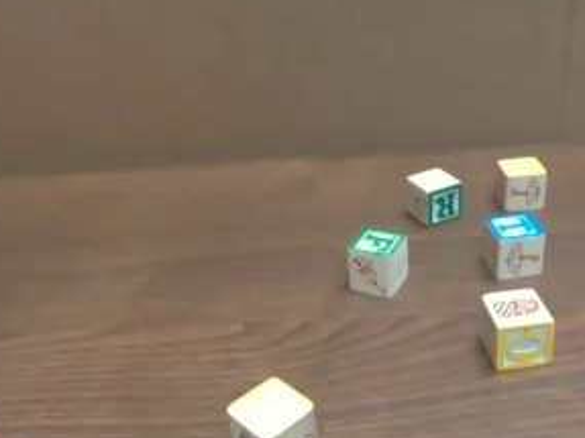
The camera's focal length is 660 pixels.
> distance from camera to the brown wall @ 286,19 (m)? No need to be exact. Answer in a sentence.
The camera sees the brown wall @ 286,19 at a depth of 0.59 m.
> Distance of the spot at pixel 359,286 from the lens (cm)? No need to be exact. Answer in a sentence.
The spot at pixel 359,286 sits 42 cm from the camera.
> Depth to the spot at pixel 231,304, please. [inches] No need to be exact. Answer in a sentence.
Relative to the camera, the spot at pixel 231,304 sits at a depth of 17 in.
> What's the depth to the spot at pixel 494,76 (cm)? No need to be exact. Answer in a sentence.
The camera sees the spot at pixel 494,76 at a depth of 59 cm.
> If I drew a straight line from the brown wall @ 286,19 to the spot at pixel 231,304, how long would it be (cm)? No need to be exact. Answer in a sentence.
The straight-line distance between the brown wall @ 286,19 and the spot at pixel 231,304 is 28 cm.
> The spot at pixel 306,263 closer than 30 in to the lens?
yes
